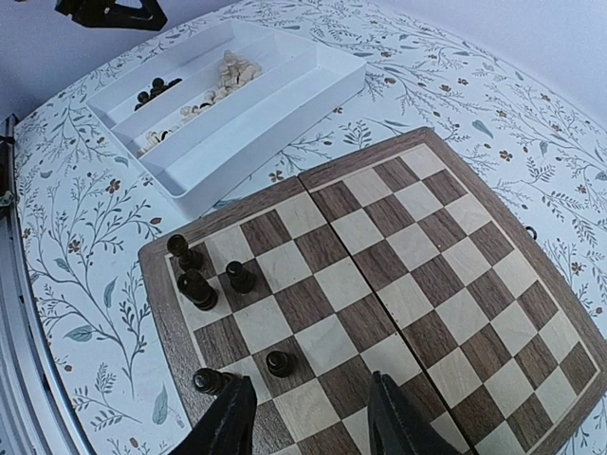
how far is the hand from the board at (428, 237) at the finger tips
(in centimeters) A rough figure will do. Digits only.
17
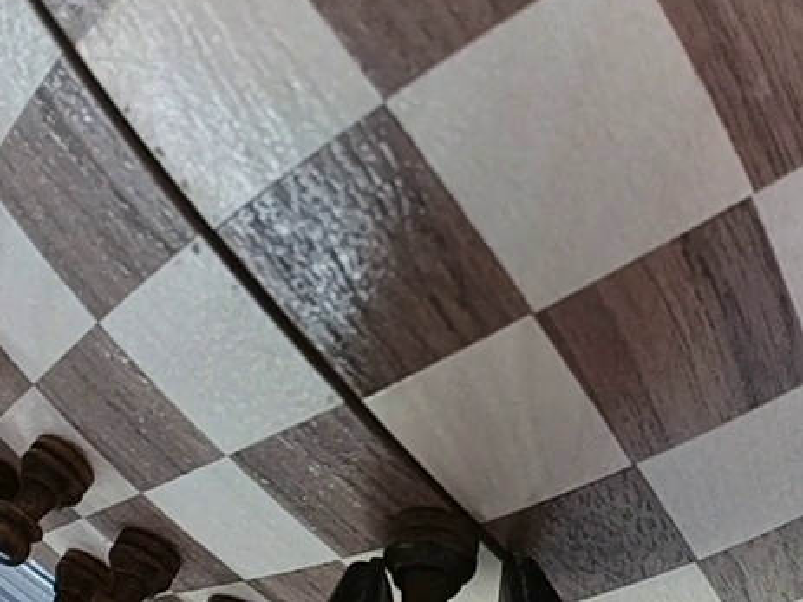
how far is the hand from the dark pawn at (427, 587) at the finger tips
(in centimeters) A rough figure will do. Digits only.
1
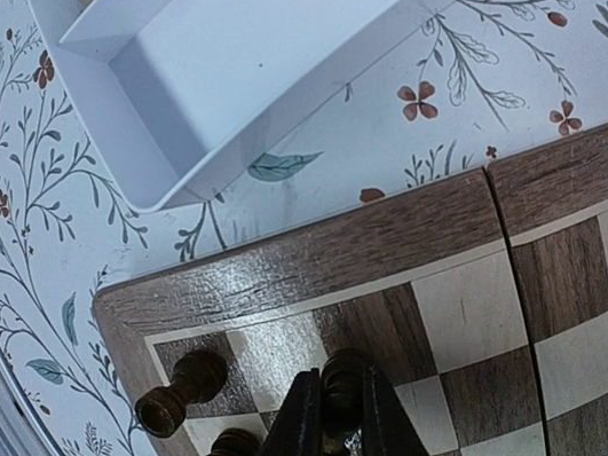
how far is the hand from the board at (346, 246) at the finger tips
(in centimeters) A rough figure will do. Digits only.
4
